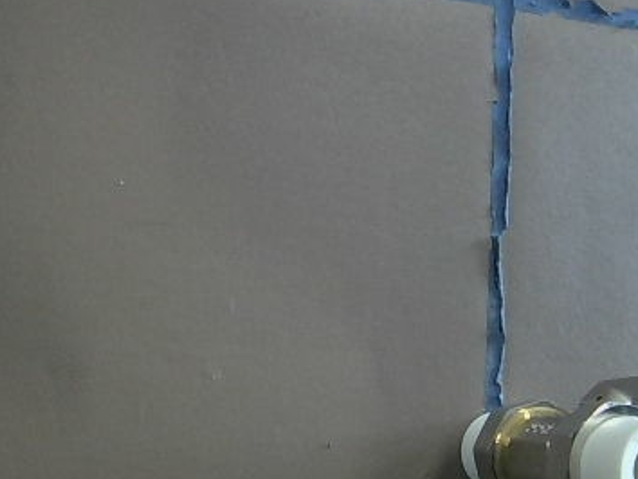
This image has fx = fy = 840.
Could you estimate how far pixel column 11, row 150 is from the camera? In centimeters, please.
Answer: 30.6
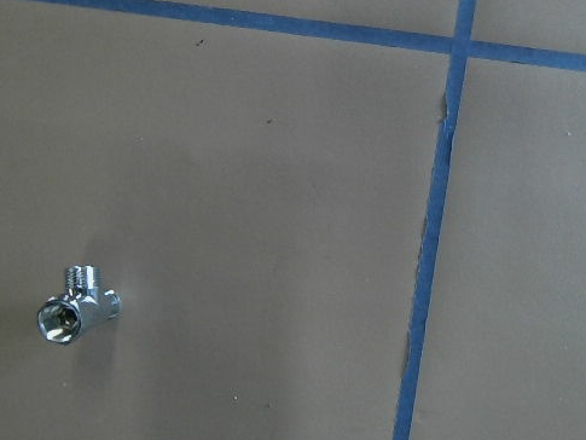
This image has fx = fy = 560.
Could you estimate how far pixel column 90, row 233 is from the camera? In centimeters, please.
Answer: 36.3
